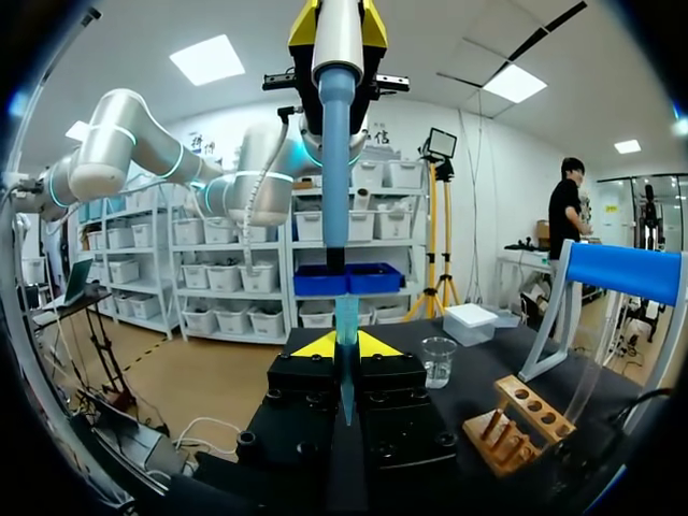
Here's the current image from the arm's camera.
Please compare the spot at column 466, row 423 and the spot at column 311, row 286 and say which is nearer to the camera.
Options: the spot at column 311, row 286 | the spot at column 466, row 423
the spot at column 466, row 423
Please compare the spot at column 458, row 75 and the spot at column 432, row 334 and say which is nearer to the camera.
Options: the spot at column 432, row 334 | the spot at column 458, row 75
the spot at column 432, row 334
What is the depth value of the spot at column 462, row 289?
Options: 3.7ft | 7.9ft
7.9ft
